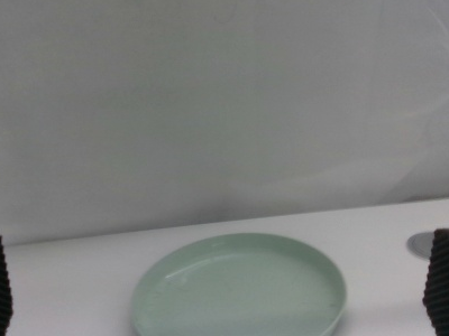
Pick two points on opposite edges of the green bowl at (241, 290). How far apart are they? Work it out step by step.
Physical span ≈ 18.5 cm
Edge pixels: (137, 284), (345, 284)
Apparent span = 345 − 137 = 208 px
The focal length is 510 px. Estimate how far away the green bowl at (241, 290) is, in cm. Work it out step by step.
Depth = focal length × physical span ÷ apparent span = 510 × 18.5 ÷ 208 = 45.4 cm
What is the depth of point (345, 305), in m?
0.398
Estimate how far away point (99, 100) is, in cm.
57.7
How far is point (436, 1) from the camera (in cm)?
57.6
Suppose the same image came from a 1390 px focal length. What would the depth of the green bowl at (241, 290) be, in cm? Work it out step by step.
Depth = focal length × physical span ÷ apparent span = 1390 × 18.5 ÷ 208 = 123.6 cm
